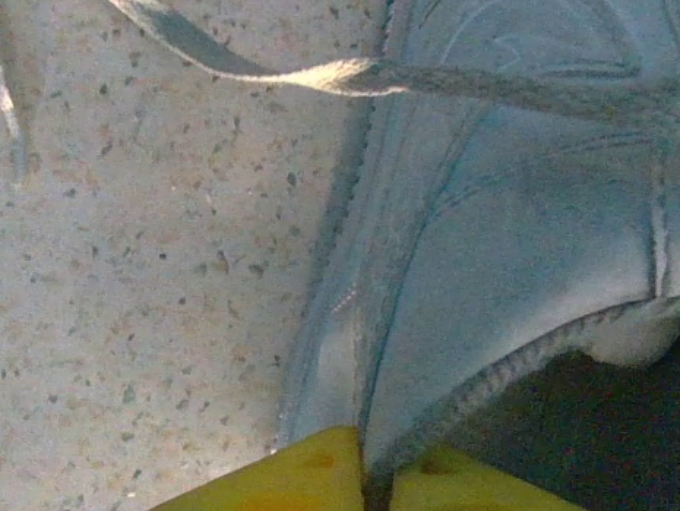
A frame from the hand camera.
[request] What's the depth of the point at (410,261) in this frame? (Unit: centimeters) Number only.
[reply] 8.5
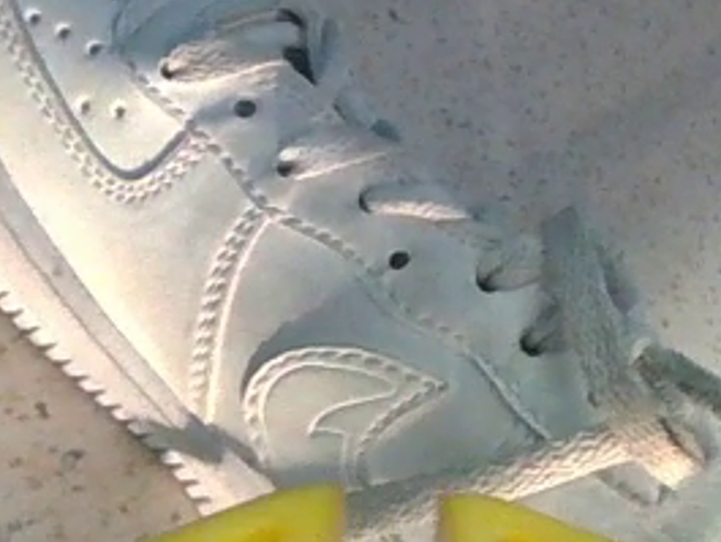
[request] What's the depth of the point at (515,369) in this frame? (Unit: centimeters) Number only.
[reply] 17.5
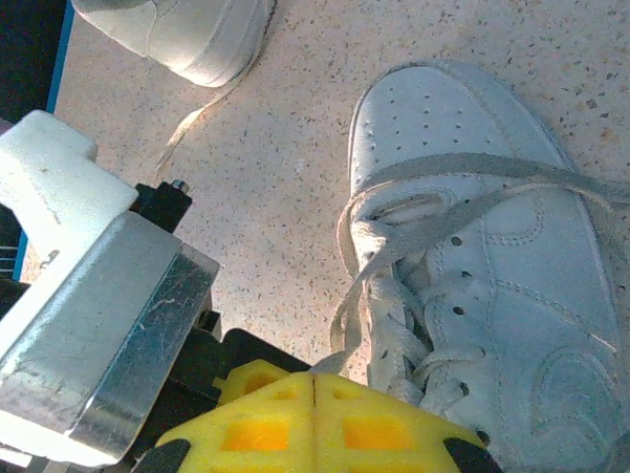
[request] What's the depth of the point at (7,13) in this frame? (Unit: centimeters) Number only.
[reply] 53.9
